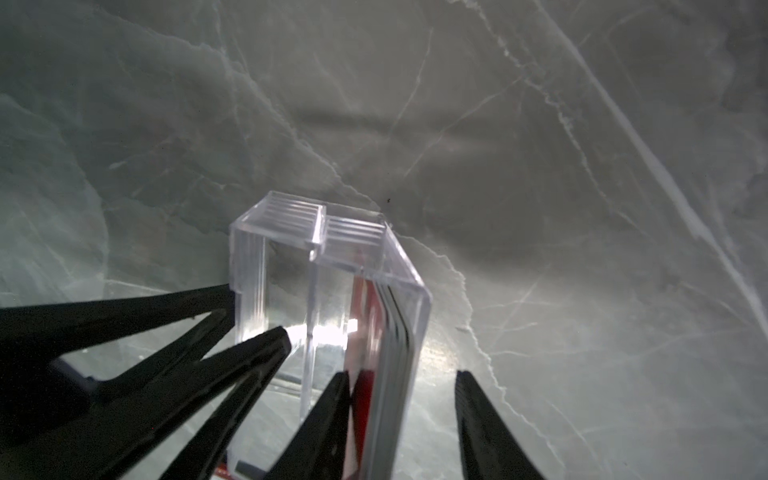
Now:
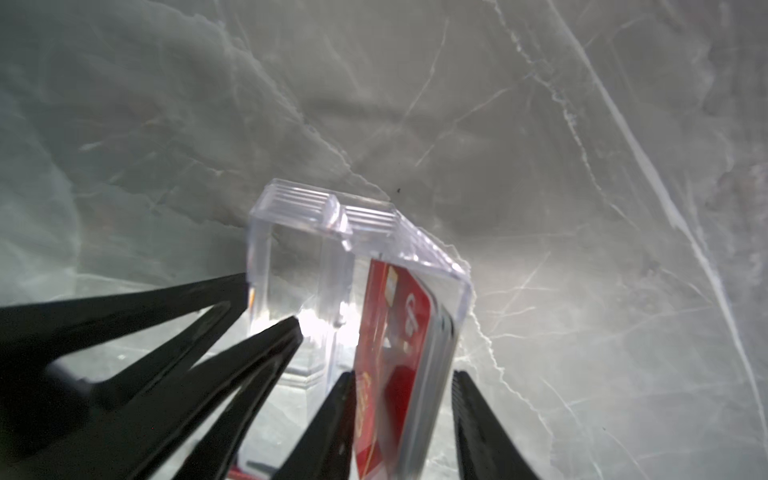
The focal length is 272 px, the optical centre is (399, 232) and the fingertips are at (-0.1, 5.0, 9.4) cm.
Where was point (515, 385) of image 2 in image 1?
[519, 406]
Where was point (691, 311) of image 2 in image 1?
[725, 333]
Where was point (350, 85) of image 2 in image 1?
[339, 100]
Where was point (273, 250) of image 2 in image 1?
[270, 259]
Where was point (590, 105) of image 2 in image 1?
[588, 106]
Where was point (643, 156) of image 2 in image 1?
[652, 159]
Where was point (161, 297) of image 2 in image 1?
[157, 303]
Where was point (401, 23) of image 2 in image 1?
[386, 37]
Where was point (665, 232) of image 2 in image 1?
[686, 242]
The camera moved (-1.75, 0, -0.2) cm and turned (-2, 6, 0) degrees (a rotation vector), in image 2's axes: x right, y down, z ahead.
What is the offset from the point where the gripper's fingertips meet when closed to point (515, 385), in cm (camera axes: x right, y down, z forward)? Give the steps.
Match in image 1: (519, 406)
Lens distortion: small
Corrected for the turn = (519, 406) rotated by (2, -6, 0) degrees = (484, 387)
Disparity in x = 484 - 515 = -31 px
Pixels from centre = 484 - 399 = 85 px
Depth = (focal length * move right - pixels from centre * move ahead) / disparity = (272 * (-1.75) - 85 * (-0.2)) / (-31) = (-476 - (-17)) / (-31) = -459 / (-31) = 14.8 cm
Right of the camera ≈ 6.3 cm
Down from the camera ≈ 7.8 cm
Offset = (right, down, depth) - fingertips = (6.3, 7.8, 14.8) - (-0.1, 5.0, 9.4) = (6.4, 2.8, 5.4) cm
Between the fingers? no
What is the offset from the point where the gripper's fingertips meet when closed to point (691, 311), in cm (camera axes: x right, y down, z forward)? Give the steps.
Match in image 1: (725, 333)
Lens distortion: small
Corrected for the turn = (725, 333) rotated by (2, -6, 0) degrees = (660, 312)
Disparity in x = 660 - 691 = -31 px
Pixels from centre = 660 - 399 = 261 px
Depth = (focal length * move right - pixels from centre * move ahead) / disparity = (272 * (-1.75) - 261 * (-0.2)) / (-31) = (-476 - (-52.2)) / (-31) = -423.8 / (-31) = 13.7 cm
Right of the camera ≈ 14.8 cm
Down from the camera ≈ 3.8 cm
Offset = (right, down, depth) - fingertips = (14.8, 3.8, 13.7) - (-0.1, 5.0, 9.4) = (14.9, -1.2, 4.3) cm
Between the fingers? no
